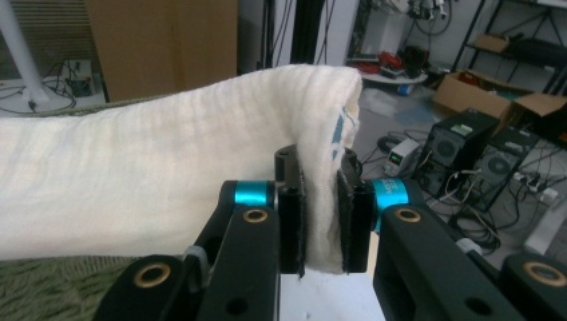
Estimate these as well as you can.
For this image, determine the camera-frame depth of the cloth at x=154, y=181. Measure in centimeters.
It's roughly 15.1 cm from the lens.

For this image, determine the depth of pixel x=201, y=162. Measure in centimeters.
It's roughly 15.5 cm from the lens.

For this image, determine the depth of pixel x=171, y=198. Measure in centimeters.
It's roughly 15.0 cm from the lens.

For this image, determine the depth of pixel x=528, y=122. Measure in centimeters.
It's roughly 202.2 cm from the lens.

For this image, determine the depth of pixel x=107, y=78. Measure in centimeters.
It's roughly 157.6 cm from the lens.

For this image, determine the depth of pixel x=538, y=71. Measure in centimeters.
It's roughly 227.0 cm from the lens.

